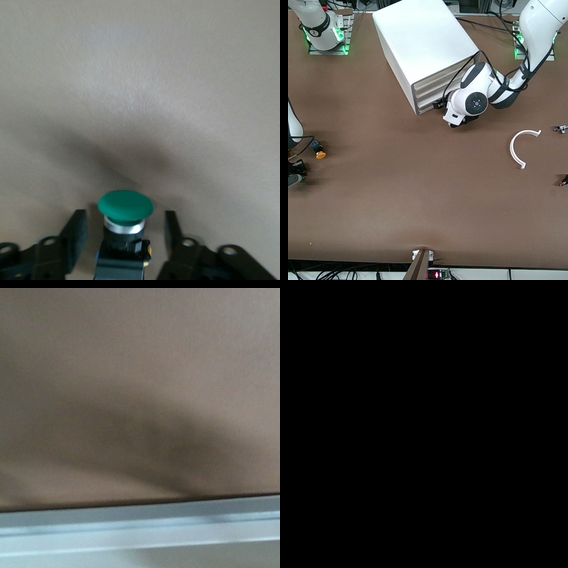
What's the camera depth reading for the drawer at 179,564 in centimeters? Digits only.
18.9
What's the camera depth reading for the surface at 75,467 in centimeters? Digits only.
19.2
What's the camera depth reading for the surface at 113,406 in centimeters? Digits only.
16.8
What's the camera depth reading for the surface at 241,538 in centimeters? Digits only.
17.5
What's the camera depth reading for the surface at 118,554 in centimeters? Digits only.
18.5
